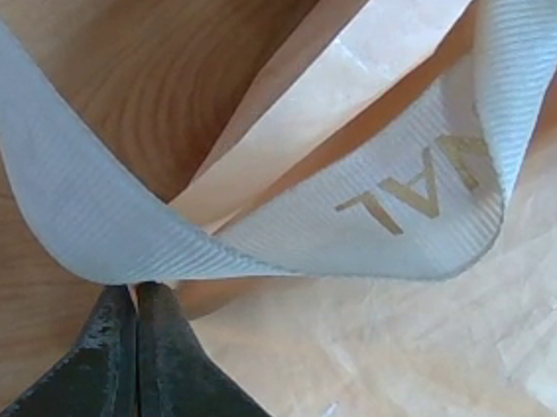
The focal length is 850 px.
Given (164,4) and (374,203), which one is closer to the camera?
(374,203)

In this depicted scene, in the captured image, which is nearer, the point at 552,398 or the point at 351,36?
the point at 351,36

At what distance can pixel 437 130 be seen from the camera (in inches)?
4.98

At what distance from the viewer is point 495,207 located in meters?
0.122

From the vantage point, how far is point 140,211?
112 millimetres

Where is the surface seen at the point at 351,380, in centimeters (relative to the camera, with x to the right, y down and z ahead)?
(1.2, 2.9, 14.7)

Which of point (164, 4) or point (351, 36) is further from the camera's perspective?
point (164, 4)

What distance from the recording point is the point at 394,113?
0.128m

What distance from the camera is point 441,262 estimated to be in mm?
122

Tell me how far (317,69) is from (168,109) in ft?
0.158

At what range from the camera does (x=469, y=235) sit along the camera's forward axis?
0.401ft

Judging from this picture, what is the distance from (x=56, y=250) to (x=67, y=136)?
0.056 ft

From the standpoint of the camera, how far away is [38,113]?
0.378 feet

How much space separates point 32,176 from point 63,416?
0.142ft

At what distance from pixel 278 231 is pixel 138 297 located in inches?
0.98

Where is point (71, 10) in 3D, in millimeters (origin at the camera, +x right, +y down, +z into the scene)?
(-36, -34, 142)

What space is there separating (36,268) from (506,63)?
8.7 cm

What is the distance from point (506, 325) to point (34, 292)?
0.081m

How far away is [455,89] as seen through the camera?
126mm

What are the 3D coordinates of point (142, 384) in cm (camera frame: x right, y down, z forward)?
(-1.6, 2.0, 9.8)

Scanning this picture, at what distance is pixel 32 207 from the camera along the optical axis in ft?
0.390
